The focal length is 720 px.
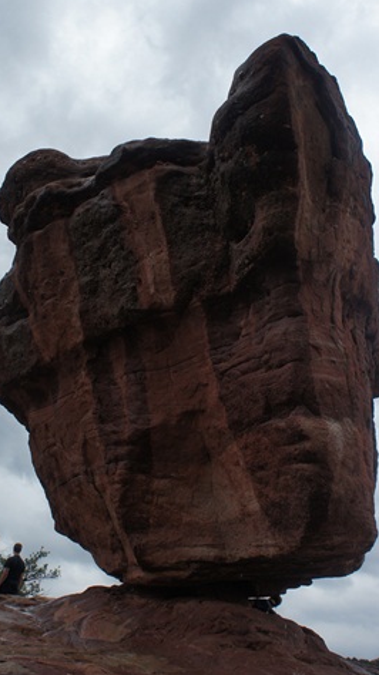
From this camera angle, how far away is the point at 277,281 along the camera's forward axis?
27.4ft

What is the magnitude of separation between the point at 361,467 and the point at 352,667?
2.78 meters

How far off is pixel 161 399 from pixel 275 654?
3.22m

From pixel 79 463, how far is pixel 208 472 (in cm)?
185

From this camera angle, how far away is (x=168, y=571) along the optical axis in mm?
8713

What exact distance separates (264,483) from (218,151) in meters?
4.04

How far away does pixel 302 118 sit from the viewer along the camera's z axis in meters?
8.39

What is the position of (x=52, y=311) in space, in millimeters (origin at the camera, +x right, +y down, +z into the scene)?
(-1932, -371, 10094)

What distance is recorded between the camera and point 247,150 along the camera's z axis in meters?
8.34

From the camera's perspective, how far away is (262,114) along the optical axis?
26.7 feet

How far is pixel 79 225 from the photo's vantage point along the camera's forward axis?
9.94m

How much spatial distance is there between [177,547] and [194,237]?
12.6 feet

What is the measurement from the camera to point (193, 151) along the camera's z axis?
9.79m

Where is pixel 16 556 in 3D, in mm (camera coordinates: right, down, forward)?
(-3007, 3797, 12511)

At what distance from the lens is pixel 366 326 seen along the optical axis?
10068 mm

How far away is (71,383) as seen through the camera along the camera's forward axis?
10.0 metres

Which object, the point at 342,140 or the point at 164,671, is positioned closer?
the point at 164,671

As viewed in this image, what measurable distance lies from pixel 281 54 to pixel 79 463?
5704 millimetres

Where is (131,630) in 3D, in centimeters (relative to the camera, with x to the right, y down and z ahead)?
(-66, 337, 831)

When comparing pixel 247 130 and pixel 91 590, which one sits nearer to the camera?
pixel 247 130
